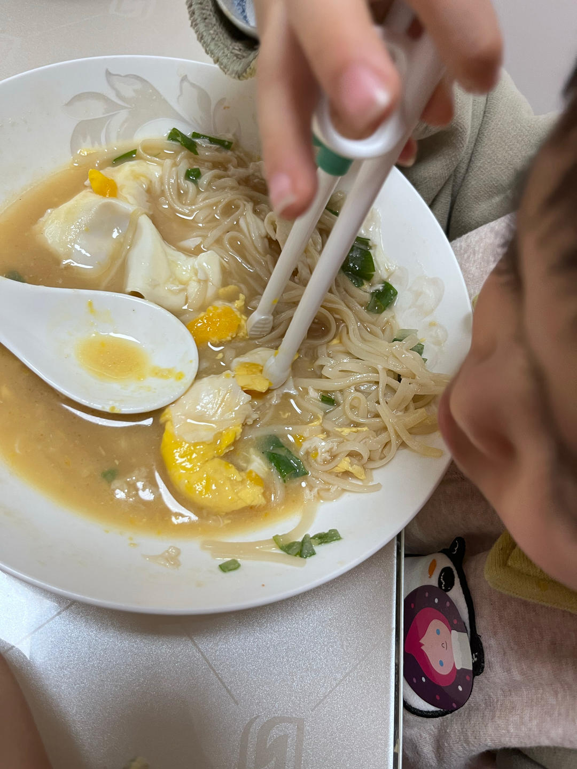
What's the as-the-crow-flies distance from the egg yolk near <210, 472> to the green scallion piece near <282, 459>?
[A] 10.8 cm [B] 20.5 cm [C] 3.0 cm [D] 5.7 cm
C
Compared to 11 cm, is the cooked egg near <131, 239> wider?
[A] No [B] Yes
A
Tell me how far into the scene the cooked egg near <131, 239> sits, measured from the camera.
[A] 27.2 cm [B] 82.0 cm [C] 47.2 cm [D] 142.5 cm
A
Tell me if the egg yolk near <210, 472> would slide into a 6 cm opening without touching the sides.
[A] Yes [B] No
A
